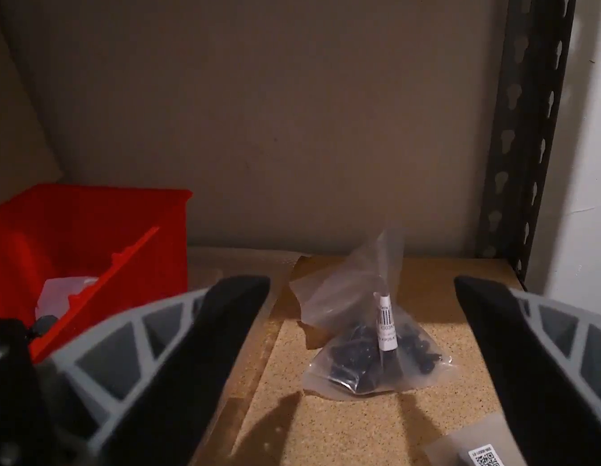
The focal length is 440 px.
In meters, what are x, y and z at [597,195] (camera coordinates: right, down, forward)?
(0.276, -0.029, 0.364)

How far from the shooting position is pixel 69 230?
0.884 ft

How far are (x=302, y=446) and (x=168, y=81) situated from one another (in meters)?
0.293

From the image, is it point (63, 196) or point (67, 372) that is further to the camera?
point (63, 196)

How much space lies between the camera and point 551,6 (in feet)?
0.881

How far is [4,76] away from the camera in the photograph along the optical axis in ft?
1.049

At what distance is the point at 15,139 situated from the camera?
0.326 m

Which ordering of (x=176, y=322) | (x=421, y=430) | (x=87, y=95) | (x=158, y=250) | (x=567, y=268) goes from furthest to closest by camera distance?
(x=567, y=268)
(x=87, y=95)
(x=421, y=430)
(x=158, y=250)
(x=176, y=322)

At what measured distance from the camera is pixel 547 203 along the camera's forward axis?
14.78 inches

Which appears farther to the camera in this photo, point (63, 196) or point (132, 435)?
point (63, 196)

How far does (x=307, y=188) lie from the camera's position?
39.7cm

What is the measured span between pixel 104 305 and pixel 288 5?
255 mm

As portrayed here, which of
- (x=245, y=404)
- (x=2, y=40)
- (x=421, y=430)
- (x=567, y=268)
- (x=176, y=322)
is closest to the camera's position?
(x=176, y=322)

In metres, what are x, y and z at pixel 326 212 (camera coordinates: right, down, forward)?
(0.023, -0.017, 0.407)

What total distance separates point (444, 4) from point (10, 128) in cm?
34.6

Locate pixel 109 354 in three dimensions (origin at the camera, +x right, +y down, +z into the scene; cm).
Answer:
(-3.5, 2.3, 8.3)

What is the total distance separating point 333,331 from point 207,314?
183 millimetres

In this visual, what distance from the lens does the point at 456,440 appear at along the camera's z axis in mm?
237

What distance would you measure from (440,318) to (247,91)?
0.239m

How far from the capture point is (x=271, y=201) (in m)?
0.409

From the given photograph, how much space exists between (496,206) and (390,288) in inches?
6.98

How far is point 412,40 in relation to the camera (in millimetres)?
318

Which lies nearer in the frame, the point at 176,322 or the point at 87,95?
the point at 176,322
